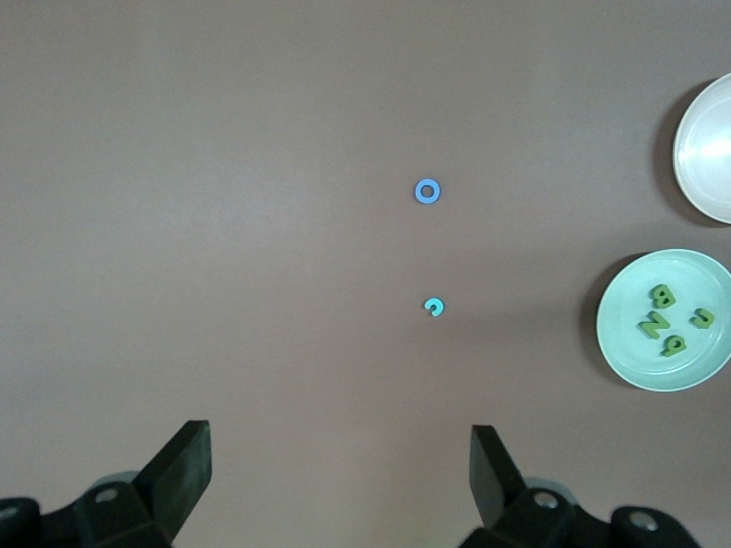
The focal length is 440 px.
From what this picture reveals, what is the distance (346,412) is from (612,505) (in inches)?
16.66

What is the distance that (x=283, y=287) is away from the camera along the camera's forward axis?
625 mm

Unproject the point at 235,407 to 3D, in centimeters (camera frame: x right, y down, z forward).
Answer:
(-19.5, 18.8, 64.7)

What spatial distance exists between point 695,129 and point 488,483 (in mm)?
656

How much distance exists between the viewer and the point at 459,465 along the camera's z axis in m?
0.653

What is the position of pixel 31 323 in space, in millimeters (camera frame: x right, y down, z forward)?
(-490, 65, 636)

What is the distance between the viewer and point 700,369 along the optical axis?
612 millimetres

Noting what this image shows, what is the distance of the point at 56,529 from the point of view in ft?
0.327

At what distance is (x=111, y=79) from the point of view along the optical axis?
0.593 m

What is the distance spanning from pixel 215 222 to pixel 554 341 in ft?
1.664

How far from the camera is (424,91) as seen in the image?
589mm

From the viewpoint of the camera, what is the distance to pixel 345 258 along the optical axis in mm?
619

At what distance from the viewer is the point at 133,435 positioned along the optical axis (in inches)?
25.78

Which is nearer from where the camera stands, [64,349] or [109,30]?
[109,30]

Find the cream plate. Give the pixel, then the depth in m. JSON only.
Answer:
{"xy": [706, 148], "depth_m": 0.585}

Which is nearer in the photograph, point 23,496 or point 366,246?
point 366,246

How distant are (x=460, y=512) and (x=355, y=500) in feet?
0.522
